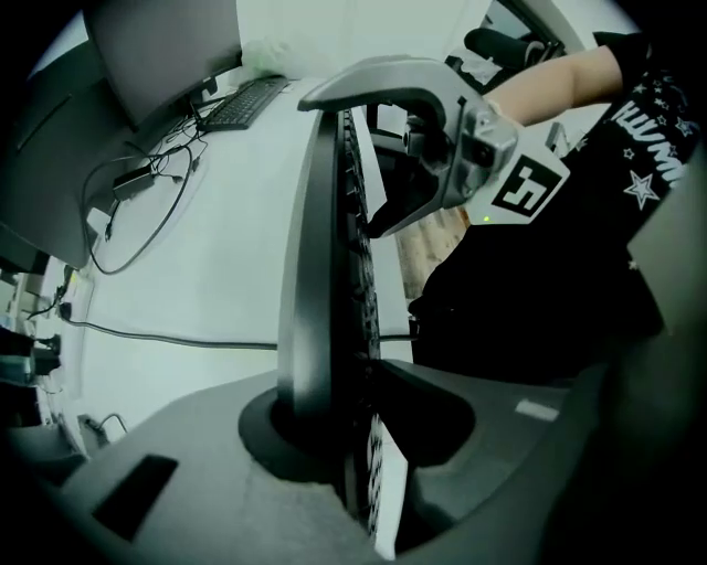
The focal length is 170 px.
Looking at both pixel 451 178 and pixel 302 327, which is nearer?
pixel 302 327

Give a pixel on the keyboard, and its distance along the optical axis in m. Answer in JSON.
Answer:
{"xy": [326, 266], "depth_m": 0.058}

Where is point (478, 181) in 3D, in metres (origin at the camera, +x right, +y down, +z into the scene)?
(0.100, -0.079, 0.103)

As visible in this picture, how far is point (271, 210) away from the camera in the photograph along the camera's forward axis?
0.673 feet

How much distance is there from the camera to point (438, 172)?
11.6 cm

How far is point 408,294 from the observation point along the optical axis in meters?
1.05

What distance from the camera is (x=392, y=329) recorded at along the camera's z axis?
18.5cm

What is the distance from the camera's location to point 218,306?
6.12 inches

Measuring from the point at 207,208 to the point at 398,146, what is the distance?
486 millimetres

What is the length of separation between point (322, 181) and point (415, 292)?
1.09 metres

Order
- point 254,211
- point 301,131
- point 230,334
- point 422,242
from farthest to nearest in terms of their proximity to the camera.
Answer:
point 422,242 > point 301,131 > point 254,211 > point 230,334

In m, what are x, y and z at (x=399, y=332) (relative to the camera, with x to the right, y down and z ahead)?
(0.052, 0.062, 0.185)

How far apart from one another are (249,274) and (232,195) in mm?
138

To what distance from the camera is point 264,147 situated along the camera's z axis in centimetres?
24.8

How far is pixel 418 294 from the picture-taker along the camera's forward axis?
106.5 centimetres

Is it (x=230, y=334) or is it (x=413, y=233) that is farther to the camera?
(x=413, y=233)

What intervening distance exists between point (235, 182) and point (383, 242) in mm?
252

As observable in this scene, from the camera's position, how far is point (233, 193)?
20.4 centimetres
